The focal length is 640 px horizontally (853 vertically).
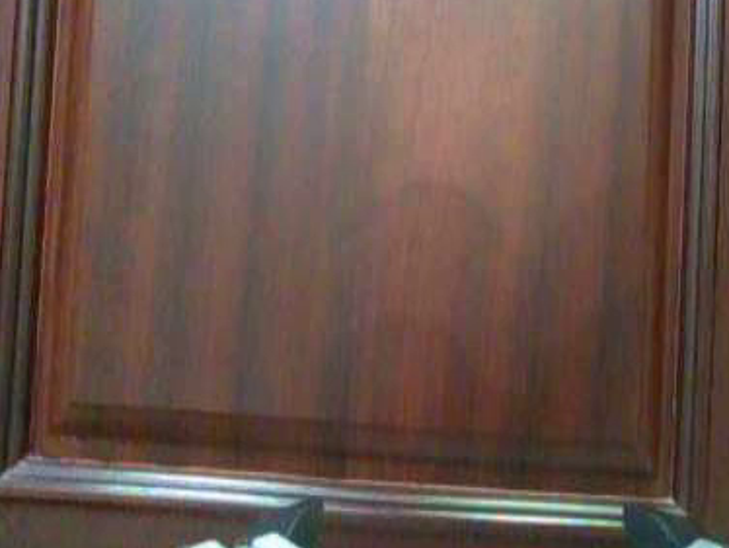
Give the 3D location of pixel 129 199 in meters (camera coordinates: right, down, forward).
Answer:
(-0.158, -0.038, 0.460)

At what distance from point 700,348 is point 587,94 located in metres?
0.15

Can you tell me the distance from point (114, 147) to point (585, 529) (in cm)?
37.1

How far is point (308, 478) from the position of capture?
1.425 ft

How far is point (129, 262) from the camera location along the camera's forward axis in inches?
18.01

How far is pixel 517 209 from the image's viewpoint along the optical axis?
0.43 metres

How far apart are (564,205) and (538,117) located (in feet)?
0.16

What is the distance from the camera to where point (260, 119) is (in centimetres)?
45.5

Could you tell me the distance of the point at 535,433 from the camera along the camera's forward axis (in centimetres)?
41.8

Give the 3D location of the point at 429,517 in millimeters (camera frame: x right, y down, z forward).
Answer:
(44, 119, 409)

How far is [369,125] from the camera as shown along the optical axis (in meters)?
0.45

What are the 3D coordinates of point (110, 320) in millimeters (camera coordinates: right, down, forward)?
(-170, 24, 456)

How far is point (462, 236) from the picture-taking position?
433mm

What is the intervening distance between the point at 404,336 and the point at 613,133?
17.8 cm

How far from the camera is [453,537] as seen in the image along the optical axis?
1.330 feet

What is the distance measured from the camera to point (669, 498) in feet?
1.32

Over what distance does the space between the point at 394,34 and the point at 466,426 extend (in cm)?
20.9

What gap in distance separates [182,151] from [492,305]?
227 mm
